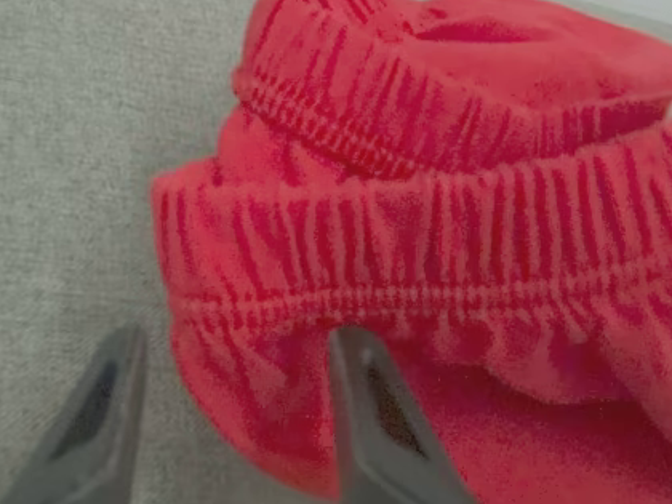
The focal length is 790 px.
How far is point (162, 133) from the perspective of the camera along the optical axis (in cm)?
17.2

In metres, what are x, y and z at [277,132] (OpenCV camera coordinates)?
(-0.010, -0.019, 0.125)

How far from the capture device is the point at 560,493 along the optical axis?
0.419 feet

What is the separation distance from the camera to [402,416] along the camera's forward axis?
89 millimetres

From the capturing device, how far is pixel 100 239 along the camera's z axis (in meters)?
0.146

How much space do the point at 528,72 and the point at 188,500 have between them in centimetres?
9.6

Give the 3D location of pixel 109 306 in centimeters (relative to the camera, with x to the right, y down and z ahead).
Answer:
(-4.1, 1.0, 13.7)

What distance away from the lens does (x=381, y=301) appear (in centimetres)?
10.5

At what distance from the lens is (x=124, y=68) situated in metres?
0.182

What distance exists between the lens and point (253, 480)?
12.8 cm

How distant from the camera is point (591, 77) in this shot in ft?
0.475

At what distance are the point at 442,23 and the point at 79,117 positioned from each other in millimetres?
81

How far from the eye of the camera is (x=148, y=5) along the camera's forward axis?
204 mm

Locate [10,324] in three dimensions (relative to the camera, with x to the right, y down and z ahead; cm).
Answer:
(-5.6, 1.2, 12.7)
